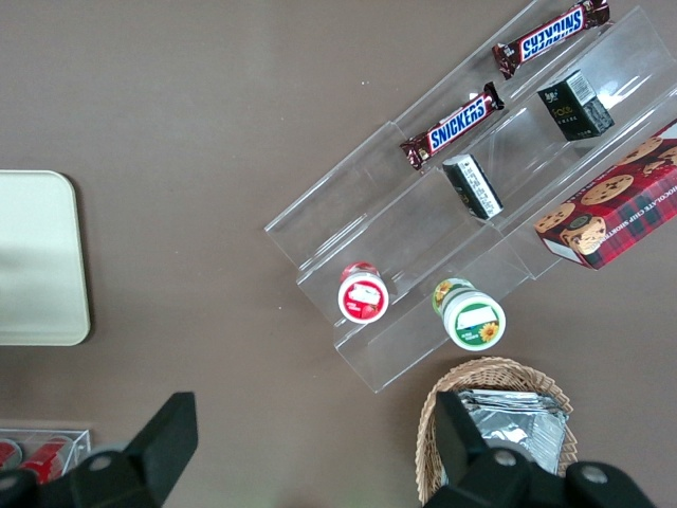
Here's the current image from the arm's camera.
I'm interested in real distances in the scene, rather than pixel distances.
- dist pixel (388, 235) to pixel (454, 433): 0.490 m.
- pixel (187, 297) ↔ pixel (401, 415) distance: 0.371 m.
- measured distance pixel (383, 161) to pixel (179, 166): 0.280 m.
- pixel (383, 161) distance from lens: 0.578 m.
